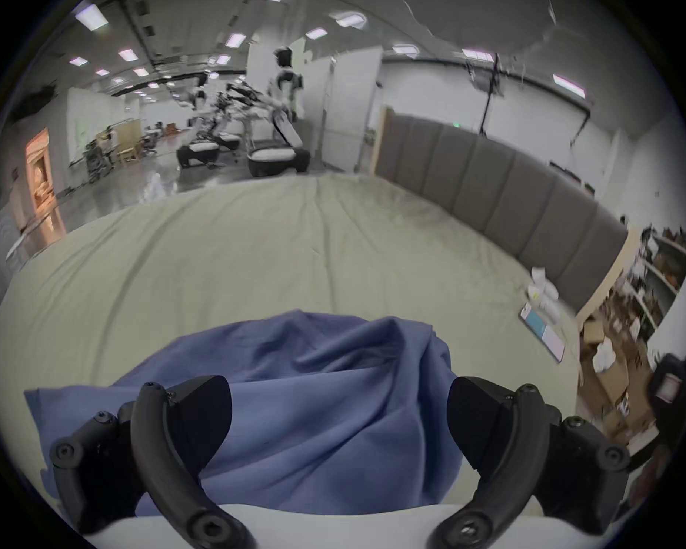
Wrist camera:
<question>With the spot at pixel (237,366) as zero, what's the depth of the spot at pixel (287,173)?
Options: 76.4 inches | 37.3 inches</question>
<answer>76.4 inches</answer>
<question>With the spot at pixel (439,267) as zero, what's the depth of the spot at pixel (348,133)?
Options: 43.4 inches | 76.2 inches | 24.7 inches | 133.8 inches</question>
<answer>76.2 inches</answer>
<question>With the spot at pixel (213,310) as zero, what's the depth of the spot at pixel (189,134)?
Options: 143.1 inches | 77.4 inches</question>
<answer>77.4 inches</answer>
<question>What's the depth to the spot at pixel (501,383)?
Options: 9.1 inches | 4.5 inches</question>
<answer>9.1 inches</answer>
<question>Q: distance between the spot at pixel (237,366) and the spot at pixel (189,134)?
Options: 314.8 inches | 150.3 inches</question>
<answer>150.3 inches</answer>
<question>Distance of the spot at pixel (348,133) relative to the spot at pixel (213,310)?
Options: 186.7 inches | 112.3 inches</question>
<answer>112.3 inches</answer>
